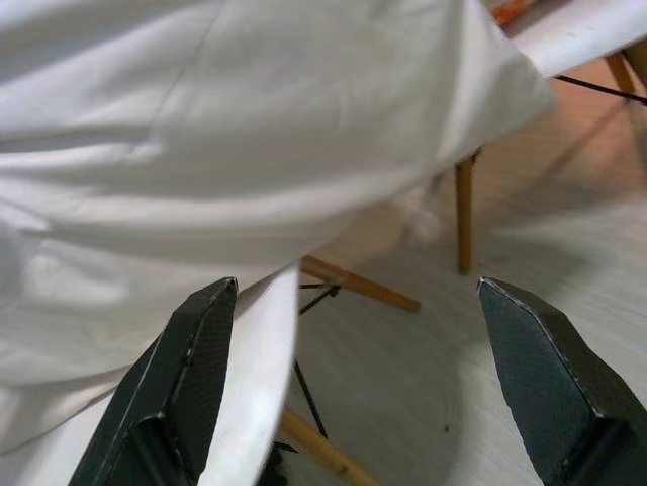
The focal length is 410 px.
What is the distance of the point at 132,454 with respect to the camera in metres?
0.065

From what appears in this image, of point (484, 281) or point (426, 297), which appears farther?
point (426, 297)

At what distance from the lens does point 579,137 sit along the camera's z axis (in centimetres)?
84.3

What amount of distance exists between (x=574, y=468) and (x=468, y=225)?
2.306 feet

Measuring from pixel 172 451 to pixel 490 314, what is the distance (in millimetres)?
80

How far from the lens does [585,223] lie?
792mm

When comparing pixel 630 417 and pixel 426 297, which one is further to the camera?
pixel 426 297

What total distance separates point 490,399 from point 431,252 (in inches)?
12.56

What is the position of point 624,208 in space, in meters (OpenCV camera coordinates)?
(0.574, -0.057, 0.778)

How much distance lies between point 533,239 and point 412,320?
28.8 centimetres

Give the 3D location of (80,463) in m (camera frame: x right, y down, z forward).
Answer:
(-0.037, 0.034, 0.063)

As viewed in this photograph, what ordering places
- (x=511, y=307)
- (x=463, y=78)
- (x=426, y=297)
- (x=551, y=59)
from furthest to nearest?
(x=426, y=297)
(x=551, y=59)
(x=463, y=78)
(x=511, y=307)

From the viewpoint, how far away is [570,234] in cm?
80.0

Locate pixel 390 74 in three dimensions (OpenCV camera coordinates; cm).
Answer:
(4.2, -10.1, 25.3)

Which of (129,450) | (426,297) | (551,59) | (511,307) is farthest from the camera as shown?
(426,297)

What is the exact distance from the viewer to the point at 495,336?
0.337ft

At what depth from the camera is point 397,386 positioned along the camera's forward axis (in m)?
0.793

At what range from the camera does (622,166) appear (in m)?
0.795

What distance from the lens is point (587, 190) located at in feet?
2.675

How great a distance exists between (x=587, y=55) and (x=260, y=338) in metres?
0.382

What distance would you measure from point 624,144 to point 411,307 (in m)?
0.526

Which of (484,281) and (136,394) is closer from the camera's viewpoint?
(136,394)

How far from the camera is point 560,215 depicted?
2.682 ft
